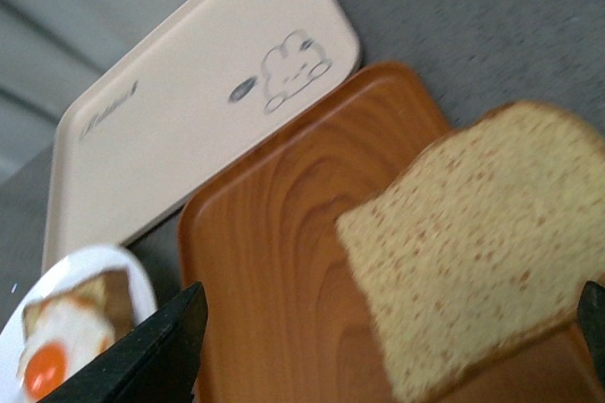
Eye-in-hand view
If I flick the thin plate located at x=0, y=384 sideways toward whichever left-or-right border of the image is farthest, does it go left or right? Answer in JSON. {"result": "right"}
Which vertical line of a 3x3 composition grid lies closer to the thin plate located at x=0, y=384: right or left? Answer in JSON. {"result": "left"}
